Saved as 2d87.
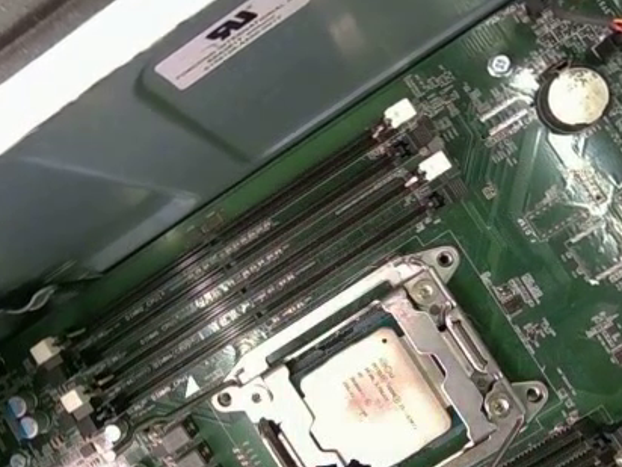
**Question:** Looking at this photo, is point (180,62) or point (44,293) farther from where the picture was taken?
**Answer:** point (44,293)

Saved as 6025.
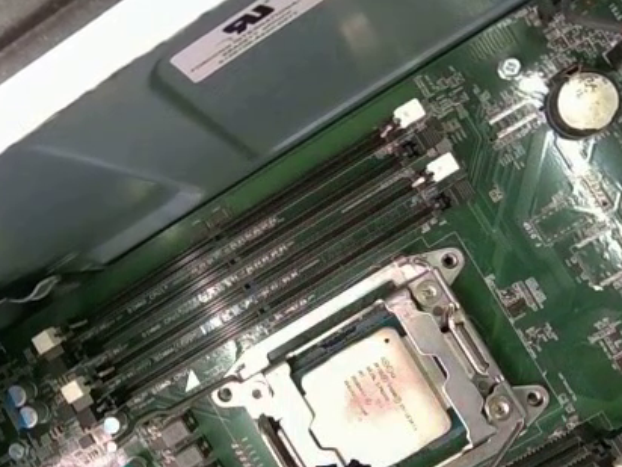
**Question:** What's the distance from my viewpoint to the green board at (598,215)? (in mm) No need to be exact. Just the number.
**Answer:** 207

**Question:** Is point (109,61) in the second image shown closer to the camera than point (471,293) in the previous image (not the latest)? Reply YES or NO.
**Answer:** YES

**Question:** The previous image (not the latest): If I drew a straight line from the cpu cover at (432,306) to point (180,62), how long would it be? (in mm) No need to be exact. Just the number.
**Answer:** 132

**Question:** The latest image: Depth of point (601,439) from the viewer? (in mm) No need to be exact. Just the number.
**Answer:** 195

